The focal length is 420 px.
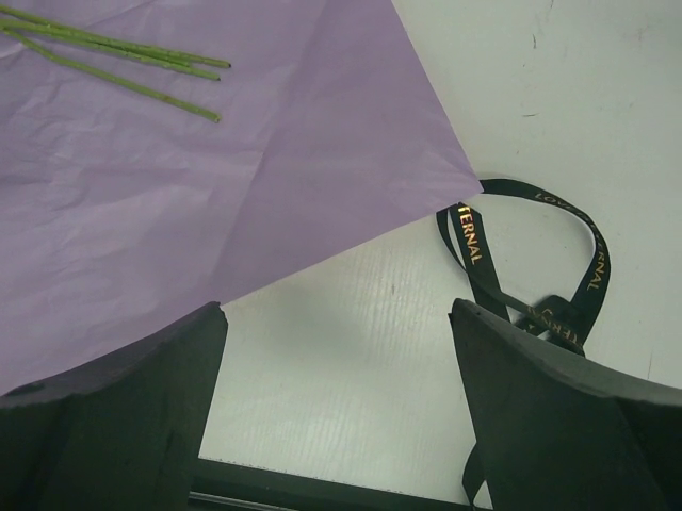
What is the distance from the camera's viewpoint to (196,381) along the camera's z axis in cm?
11.9

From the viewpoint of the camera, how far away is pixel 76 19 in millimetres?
351

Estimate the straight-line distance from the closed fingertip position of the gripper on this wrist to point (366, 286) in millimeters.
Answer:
208

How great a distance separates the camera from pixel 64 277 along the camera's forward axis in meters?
0.341

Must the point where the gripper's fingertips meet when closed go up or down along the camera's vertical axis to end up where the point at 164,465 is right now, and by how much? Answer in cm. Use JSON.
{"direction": "down", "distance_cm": 3.1}

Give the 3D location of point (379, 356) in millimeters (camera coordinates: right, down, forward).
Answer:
(32, 81, 355)

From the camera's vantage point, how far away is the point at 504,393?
0.338 feet

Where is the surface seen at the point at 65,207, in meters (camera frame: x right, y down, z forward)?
(-0.231, -0.045, 0.343)

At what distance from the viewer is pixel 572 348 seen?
34.4 centimetres

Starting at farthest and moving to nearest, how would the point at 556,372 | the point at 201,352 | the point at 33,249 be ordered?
the point at 33,249
the point at 201,352
the point at 556,372

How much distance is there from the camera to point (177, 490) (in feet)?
0.348

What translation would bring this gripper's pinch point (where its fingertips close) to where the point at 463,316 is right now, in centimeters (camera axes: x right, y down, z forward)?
(4.2, 0.1, -1.1)

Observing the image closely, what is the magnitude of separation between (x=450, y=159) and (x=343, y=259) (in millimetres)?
120

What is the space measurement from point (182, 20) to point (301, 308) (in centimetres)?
26.8

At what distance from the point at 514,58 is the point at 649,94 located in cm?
13.0

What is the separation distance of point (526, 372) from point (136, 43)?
400 mm

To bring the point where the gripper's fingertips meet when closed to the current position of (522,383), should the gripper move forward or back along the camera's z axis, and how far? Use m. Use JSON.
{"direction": "back", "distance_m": 0.057}

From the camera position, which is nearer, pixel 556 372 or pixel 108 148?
pixel 556 372

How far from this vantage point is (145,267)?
34.5 centimetres

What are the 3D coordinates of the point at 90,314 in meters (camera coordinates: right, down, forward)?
(-0.209, 0.044, 0.341)

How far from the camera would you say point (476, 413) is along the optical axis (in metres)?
0.125

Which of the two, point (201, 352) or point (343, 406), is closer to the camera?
point (201, 352)

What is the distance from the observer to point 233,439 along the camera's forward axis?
0.346 metres

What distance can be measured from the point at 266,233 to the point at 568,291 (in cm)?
26.9

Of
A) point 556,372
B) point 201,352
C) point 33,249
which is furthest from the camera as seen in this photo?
point 33,249

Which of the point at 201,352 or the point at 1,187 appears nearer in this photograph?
the point at 201,352

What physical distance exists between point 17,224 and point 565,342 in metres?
0.467
